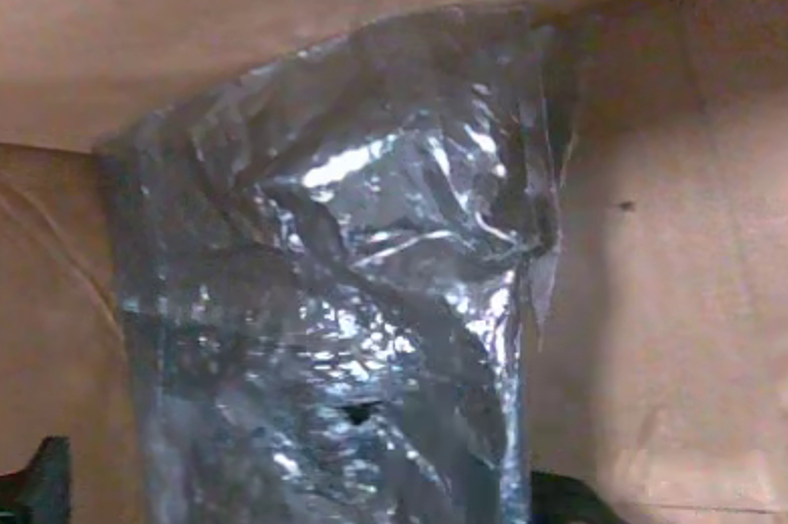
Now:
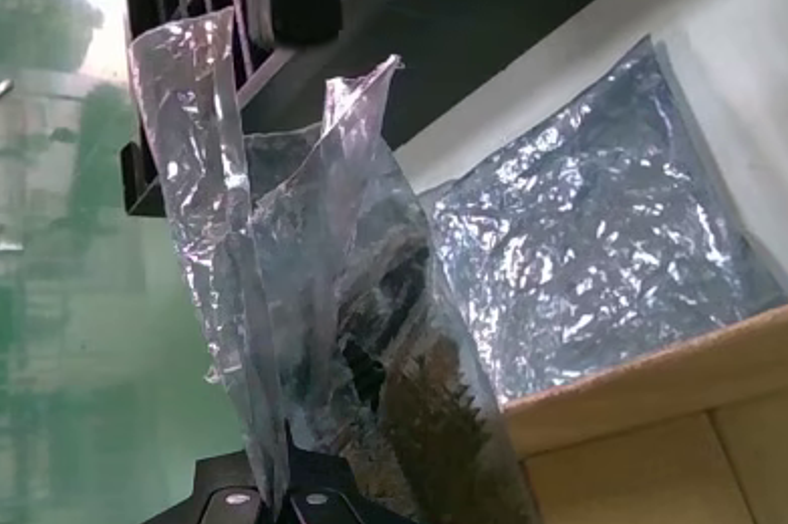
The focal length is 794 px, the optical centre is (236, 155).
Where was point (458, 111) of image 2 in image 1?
out of view
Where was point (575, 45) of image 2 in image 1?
out of view
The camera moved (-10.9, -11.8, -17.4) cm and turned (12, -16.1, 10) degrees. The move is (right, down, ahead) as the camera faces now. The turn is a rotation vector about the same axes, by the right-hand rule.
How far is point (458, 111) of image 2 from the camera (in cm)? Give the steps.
Same point in image 1: out of view, so can't triangulate
Depth by eye ≈ 54.1 cm
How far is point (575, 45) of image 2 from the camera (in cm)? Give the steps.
Same point in image 1: out of view, so can't triangulate
Depth by eye ≈ 46.4 cm
